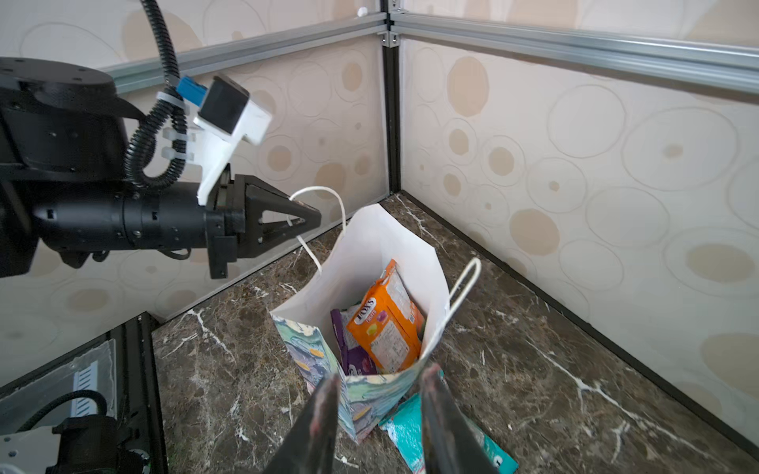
Hey, the gripper's getting a bit close to the teal packet seen at [401, 423] — which way should it scoot sideways to back off? -> left
Considering only vertical motion in the image, which direction moves the gripper away from the teal packet seen at [401, 423]? -> up
Relative to the photo, should the teal packet seen at [401, 423] be pushed down or up so it arrives at the paper bag seen at [375, 239]? -> up
Moving the gripper 0.1 meters ahead, are its fingertips carried past the teal packet seen at [401, 423]? -> no
